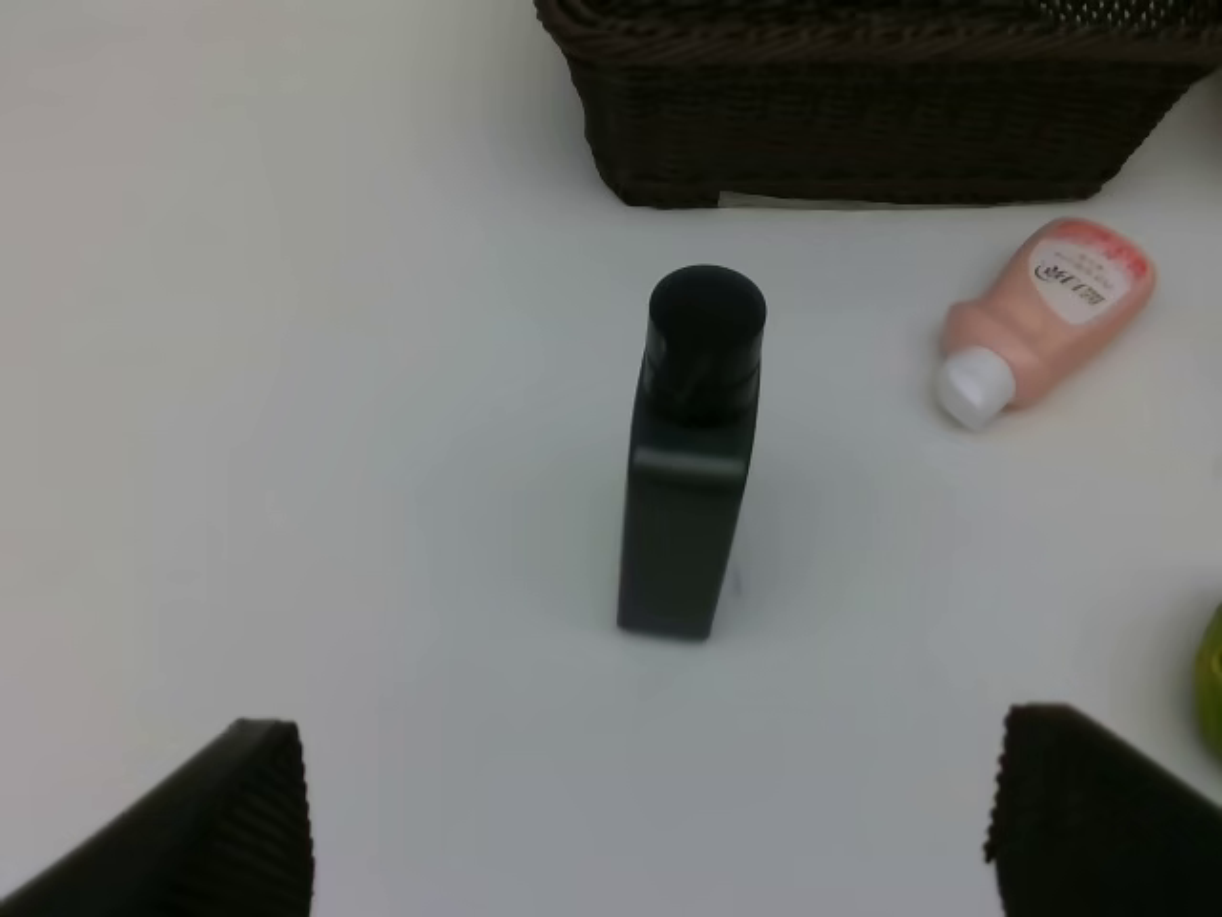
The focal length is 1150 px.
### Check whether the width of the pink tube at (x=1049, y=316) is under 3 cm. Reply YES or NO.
NO

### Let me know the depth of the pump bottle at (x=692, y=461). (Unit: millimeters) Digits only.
316

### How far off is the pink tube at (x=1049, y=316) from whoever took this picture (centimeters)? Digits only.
46.2

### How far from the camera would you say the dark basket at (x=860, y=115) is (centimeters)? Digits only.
48.3

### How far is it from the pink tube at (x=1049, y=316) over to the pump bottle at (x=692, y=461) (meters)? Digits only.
0.217

